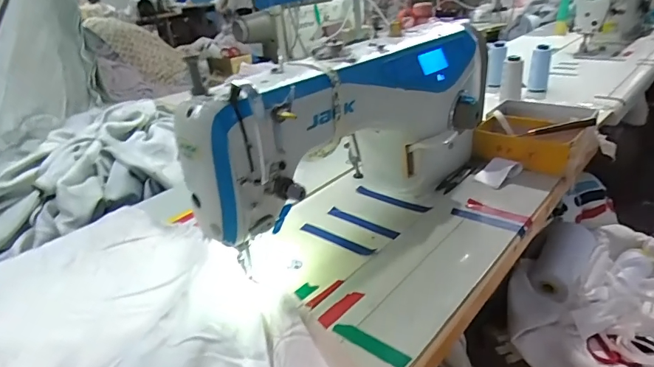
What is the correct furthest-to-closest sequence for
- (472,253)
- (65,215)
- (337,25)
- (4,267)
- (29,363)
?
(337,25) → (65,215) → (4,267) → (472,253) → (29,363)

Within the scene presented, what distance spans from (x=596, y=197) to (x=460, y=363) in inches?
30.65

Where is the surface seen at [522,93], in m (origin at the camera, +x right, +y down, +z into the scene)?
(0.498, -0.229, 1.070)

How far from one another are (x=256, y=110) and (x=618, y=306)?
0.66 metres

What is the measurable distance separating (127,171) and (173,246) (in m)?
0.31

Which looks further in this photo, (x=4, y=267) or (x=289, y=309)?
(x=4, y=267)

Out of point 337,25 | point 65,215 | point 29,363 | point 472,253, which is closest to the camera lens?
point 29,363

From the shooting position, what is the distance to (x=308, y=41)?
1.54m

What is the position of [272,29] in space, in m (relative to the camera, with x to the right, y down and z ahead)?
(-0.191, -0.535, 1.459)

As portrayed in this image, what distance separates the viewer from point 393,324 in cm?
40.8

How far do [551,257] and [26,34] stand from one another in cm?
150.5

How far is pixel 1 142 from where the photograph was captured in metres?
1.07

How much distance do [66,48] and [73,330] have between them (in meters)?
1.25

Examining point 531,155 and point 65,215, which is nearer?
point 531,155

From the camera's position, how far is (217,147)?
0.38 m

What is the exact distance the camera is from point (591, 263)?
801 millimetres

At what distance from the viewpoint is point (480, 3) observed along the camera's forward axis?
2.18 metres

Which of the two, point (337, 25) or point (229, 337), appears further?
point (337, 25)

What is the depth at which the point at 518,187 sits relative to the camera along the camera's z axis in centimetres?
60.5

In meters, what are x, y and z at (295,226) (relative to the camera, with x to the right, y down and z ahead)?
(-0.044, 0.060, 0.584)

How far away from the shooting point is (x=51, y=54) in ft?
4.34

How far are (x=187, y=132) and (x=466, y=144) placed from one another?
0.42m

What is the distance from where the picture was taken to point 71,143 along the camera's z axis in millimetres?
861
